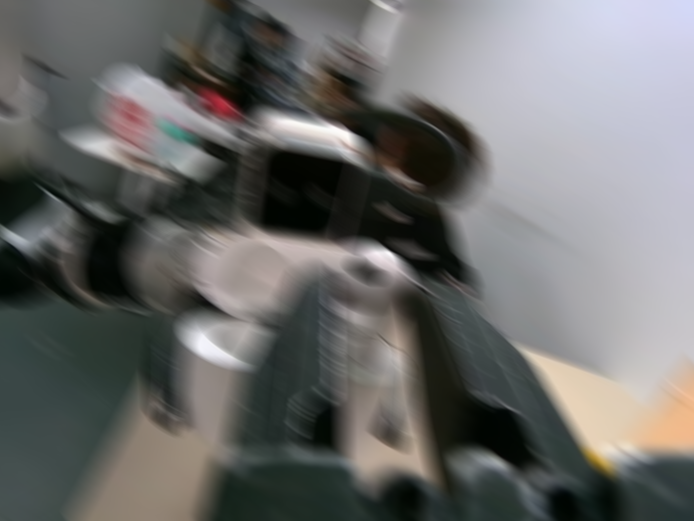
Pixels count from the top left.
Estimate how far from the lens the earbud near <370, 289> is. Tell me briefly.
Approximately 9.8 cm.

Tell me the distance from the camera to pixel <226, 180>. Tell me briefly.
Approximately 23.4 cm.

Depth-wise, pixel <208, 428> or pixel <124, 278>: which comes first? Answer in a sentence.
The nearer one is pixel <208, 428>.

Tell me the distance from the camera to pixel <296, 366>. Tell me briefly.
6.3 cm.

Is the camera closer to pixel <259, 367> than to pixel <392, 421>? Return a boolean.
true

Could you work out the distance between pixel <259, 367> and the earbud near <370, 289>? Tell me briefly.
Somewhere around 4.0 cm.

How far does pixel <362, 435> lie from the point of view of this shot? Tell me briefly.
About 11.5 cm.

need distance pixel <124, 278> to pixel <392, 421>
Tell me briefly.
About 20.8 cm, straight-line.

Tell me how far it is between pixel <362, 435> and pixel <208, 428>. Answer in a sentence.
My estimate is 4.0 cm.

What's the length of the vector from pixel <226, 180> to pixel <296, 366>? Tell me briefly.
Estimated: 19.0 cm.

